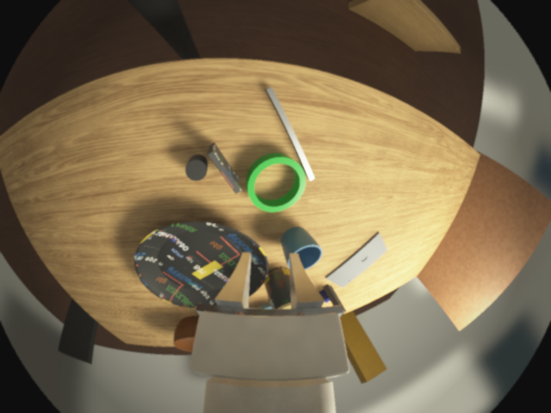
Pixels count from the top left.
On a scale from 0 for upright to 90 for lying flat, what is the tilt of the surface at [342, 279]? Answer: 90 deg.
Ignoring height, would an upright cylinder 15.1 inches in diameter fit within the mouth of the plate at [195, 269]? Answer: No.
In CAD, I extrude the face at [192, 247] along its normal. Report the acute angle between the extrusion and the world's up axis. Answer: 0 deg.
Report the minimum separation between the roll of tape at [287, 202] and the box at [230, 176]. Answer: 0.5 inches.
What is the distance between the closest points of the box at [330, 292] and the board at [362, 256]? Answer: 0.7 inches.
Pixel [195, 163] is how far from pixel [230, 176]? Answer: 2.1 inches.
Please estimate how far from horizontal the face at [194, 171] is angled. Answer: 0 deg.
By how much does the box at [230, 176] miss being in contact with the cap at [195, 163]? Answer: 0.6 inches.
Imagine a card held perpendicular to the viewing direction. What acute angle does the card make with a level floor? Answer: 36 deg.
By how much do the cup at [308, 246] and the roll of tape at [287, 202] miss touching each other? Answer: 2.6 inches.
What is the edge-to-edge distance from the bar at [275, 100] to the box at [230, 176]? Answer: 3.9 inches.
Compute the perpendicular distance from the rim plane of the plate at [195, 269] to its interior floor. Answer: 1.2 inches.
